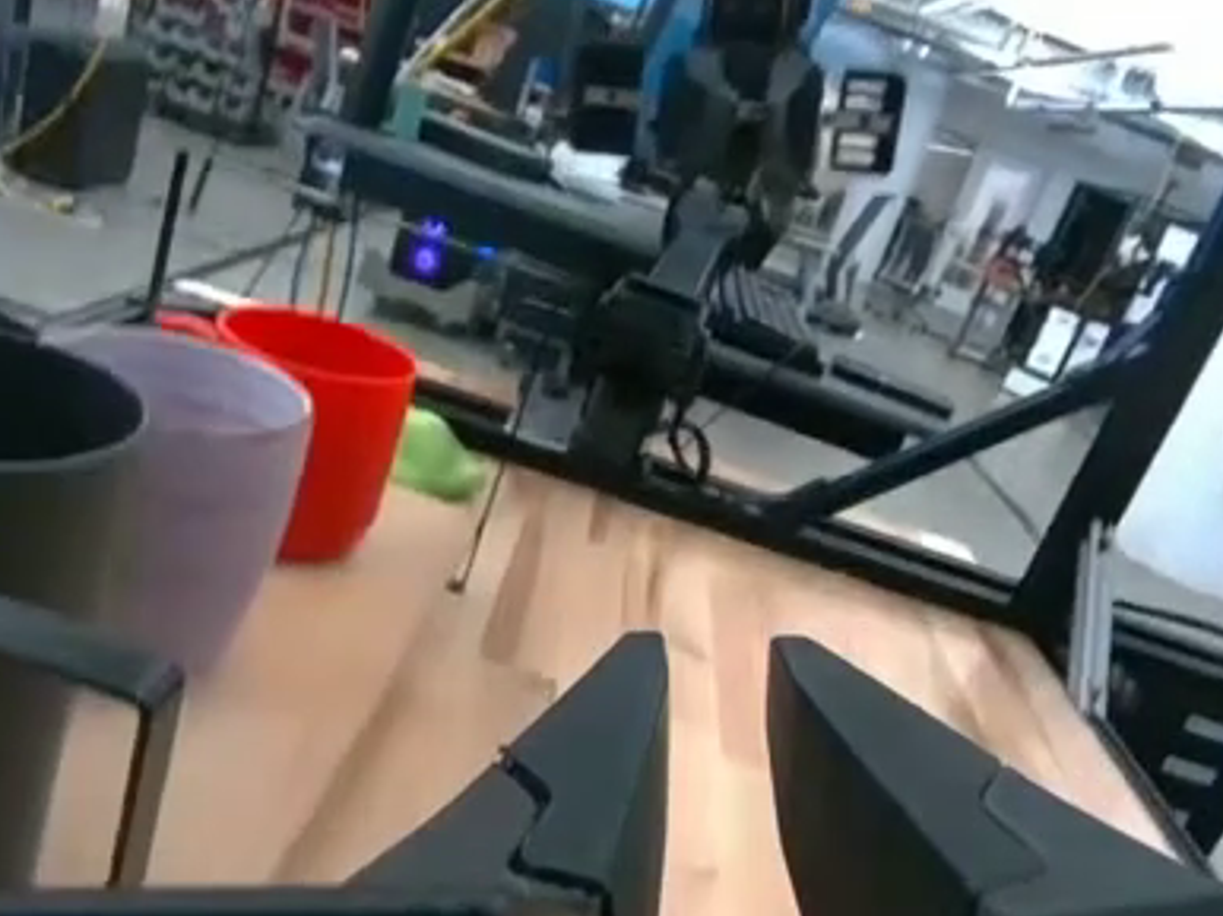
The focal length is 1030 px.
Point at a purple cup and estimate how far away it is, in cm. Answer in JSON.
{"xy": [232, 508], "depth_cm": 32.0}
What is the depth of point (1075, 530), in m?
0.77
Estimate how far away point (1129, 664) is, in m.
0.81
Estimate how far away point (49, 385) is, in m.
0.23
